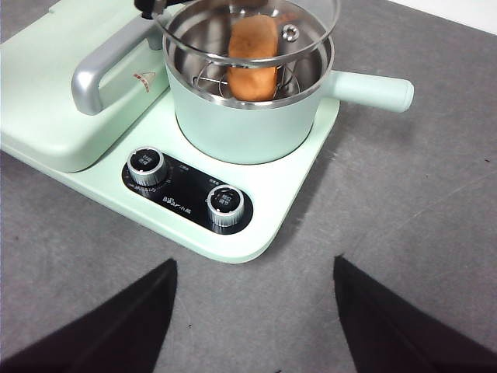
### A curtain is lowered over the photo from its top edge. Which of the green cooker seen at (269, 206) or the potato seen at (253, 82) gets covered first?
the potato

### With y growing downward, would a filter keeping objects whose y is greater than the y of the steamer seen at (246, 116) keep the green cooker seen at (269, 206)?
yes

